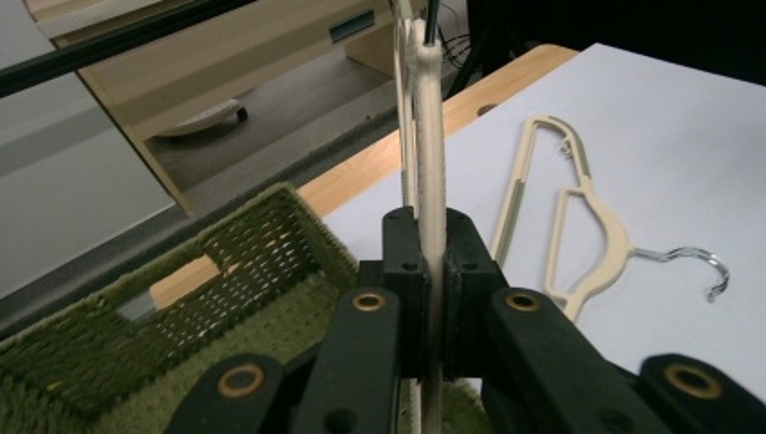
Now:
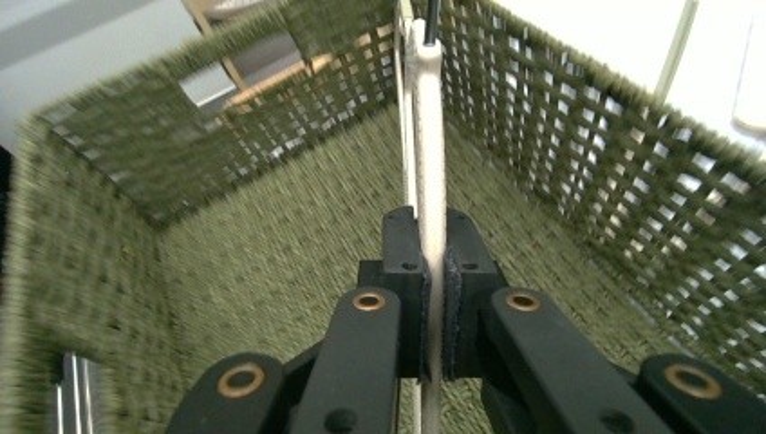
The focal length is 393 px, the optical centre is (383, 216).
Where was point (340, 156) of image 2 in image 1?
[255, 334]
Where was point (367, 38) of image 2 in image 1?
[271, 242]
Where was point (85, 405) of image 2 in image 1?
out of view
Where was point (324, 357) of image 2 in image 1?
on the gripper
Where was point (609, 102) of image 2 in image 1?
hidden
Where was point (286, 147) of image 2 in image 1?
[210, 328]
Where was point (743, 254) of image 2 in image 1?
out of view
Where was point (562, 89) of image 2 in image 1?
hidden
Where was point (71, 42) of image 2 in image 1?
[0, 178]
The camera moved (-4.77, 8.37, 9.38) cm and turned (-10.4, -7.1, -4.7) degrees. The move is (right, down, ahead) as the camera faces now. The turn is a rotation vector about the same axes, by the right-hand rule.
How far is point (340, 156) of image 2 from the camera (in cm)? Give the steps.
Same point in image 1: (255, 334)
Lens distortion: small
Corrected for the turn = (255, 334) rotated by (10.4, 7.1, 4.7) degrees = (305, 249)
Parallax in y = 249 - 156 = 93 px
Pixels from centre = 249 - 216 = 33 px
Depth = (focal length * move down - pixels from centre * move ahead) / parallax = (393 * 8.37 - 33 * 9.38) / 93 = (3289.41 - 309.54) / 93 = 2979.87 / 93 = 32.0 cm
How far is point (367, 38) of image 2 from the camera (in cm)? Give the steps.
Same point in image 1: (271, 242)
Lens distortion: small
Corrected for the turn = (271, 242) rotated by (10.4, 7.1, 4.7) degrees = (323, 164)
Parallax in y = 164 - 38 = 126 px
Pixels from centre = 164 - 216 = -52 px
Depth = (focal length * move down - pixels from centre * move ahead) / parallax = (393 * 8.37 - (-52) * 9.38) / 126 = (3289.41 - (-487.76)) / 126 = 3777.17 / 126 = 30.0 cm
